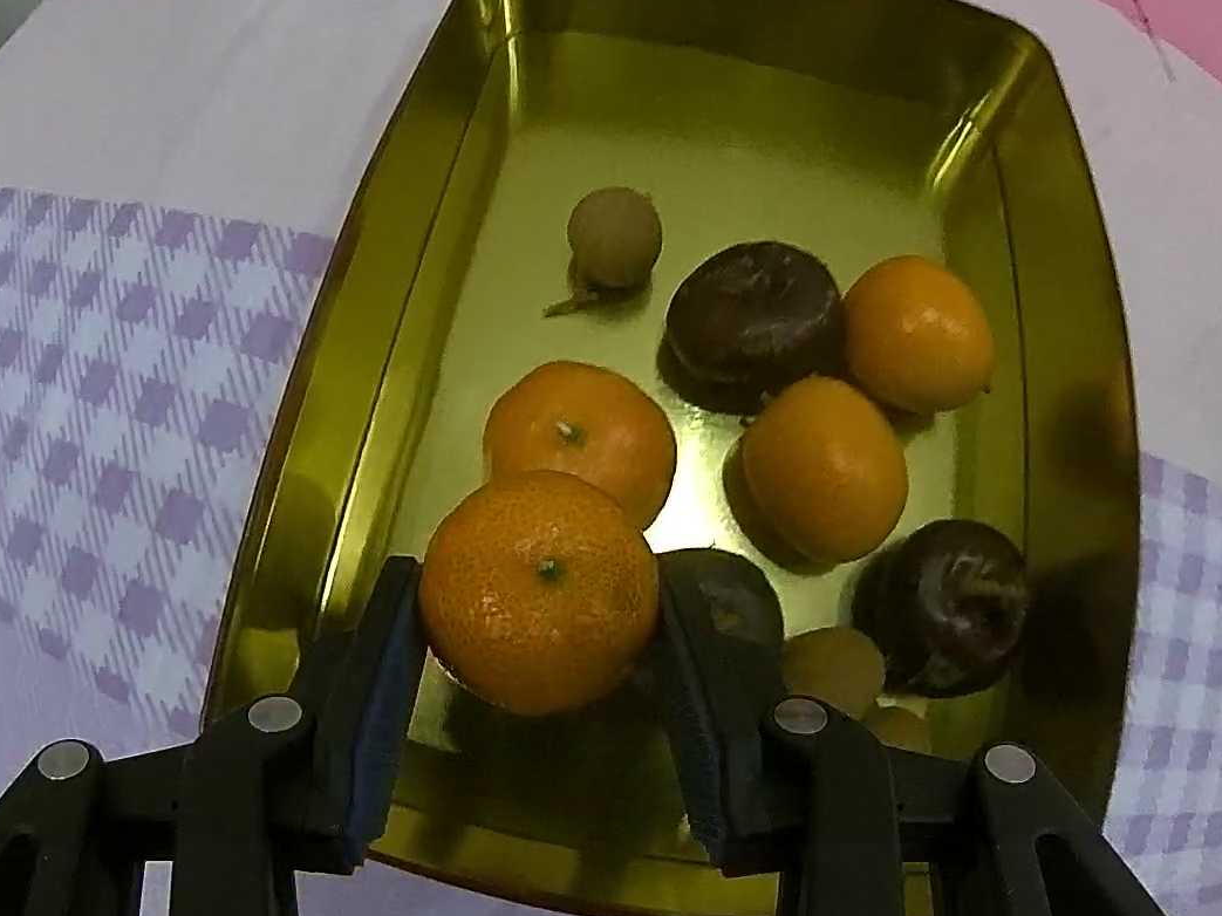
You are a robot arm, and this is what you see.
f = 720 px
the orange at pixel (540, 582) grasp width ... 0.034 m
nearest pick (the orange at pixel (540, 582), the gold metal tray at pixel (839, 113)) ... the orange
